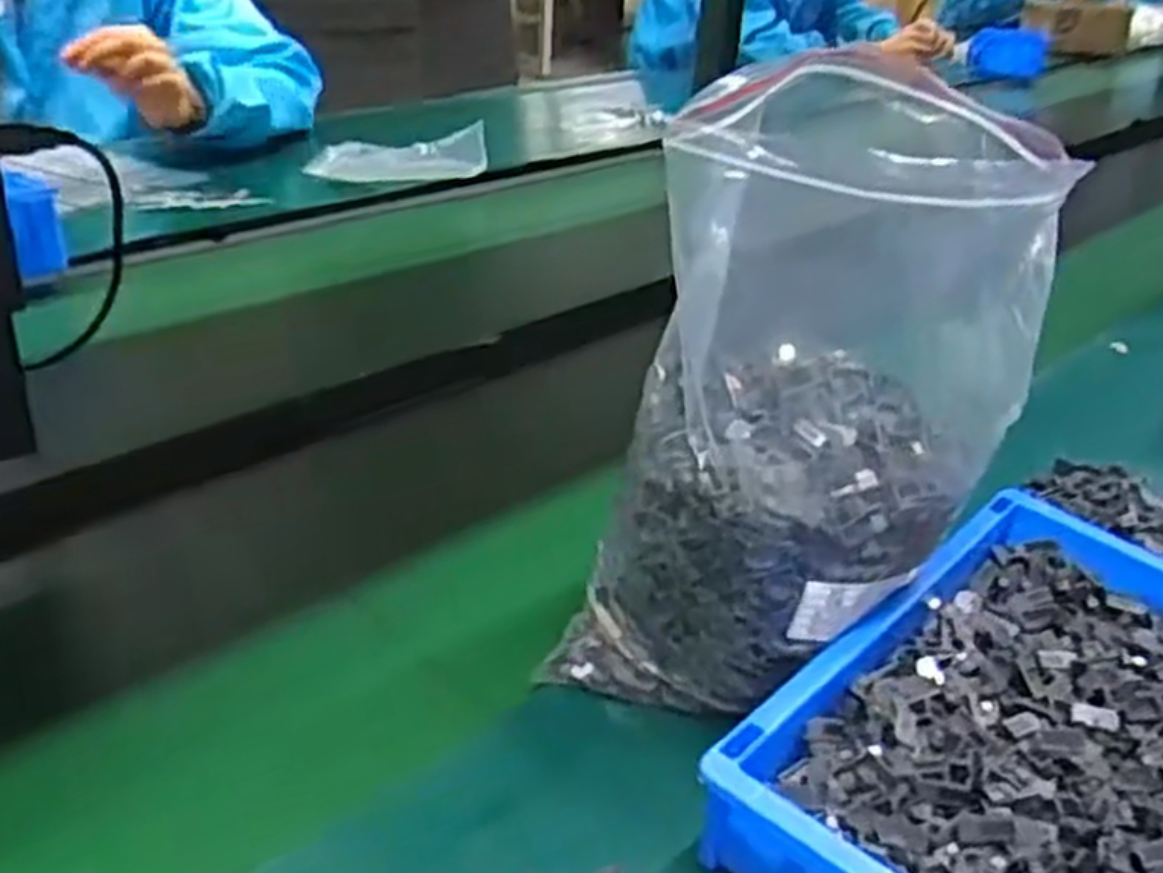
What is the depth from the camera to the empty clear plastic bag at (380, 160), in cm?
132.0
